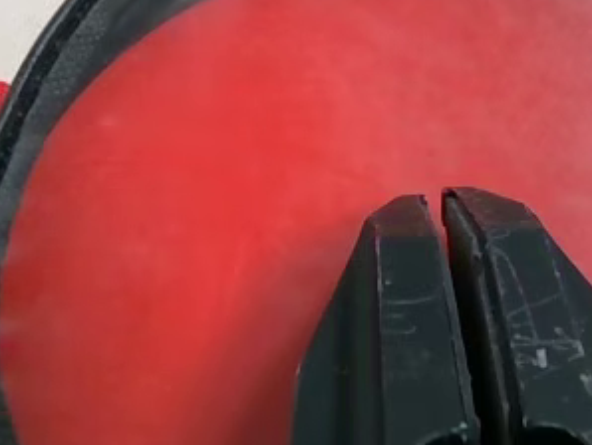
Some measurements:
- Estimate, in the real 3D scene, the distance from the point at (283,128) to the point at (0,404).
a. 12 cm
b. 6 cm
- b.
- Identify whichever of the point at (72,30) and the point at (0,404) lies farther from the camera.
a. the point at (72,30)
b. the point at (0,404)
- a.
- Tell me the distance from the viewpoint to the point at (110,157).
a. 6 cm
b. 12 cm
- b.
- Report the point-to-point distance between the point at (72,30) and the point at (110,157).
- 2 cm
